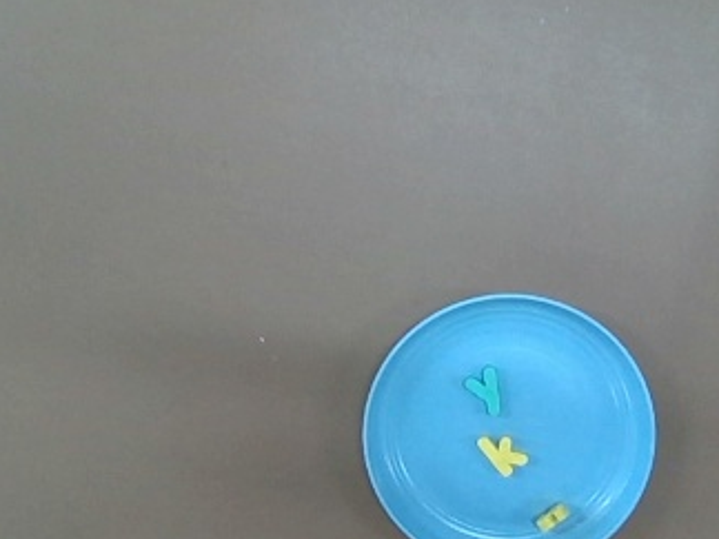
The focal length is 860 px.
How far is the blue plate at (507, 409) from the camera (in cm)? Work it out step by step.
Physical size ~ 19.6 cm
Opposite edges: (365, 435), (653, 435)
Size in pixels = 653 - 365 = 288 px
Distance from the camera = focal length * physical size / size in pixels = 860 * 19.6 / 288 = 58.5 cm
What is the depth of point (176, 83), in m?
0.585
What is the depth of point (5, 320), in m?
0.615
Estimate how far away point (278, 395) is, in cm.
61.2
